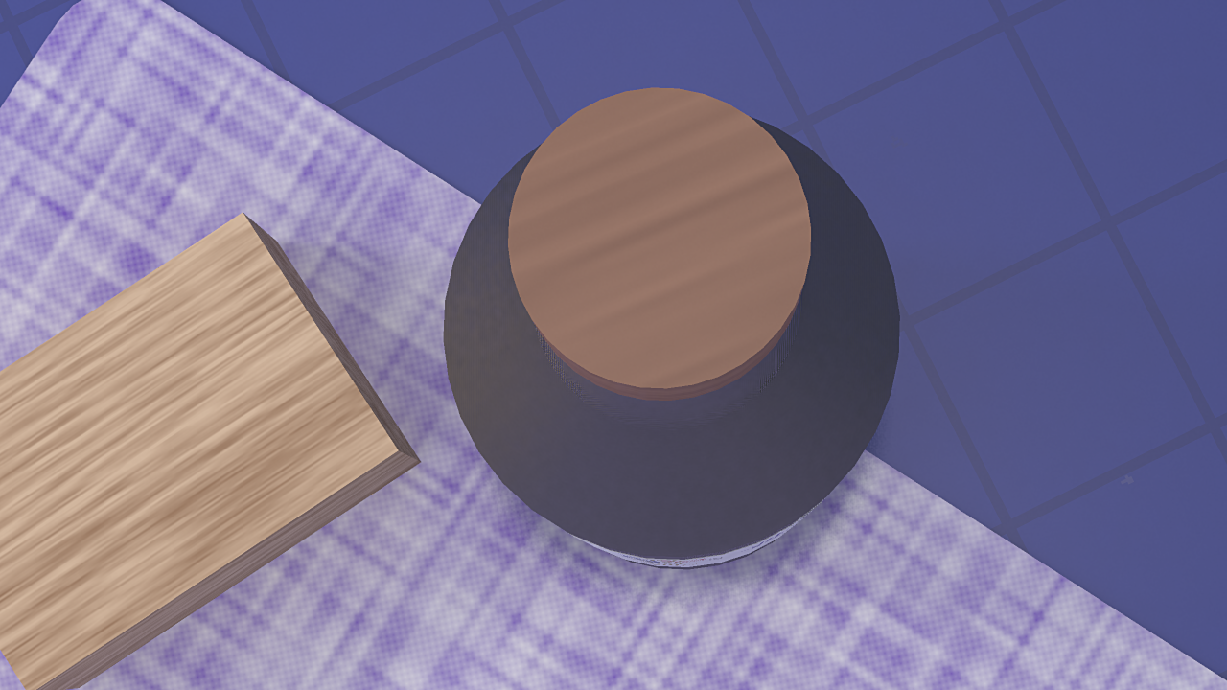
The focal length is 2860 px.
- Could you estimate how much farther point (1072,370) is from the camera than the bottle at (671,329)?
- about 23.1 cm
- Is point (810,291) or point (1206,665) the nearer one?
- point (810,291)
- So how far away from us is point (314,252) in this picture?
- about 51.7 cm
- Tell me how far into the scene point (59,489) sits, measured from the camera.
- about 47.6 cm
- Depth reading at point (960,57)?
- about 51.8 cm
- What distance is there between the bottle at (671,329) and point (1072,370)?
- about 24.3 cm
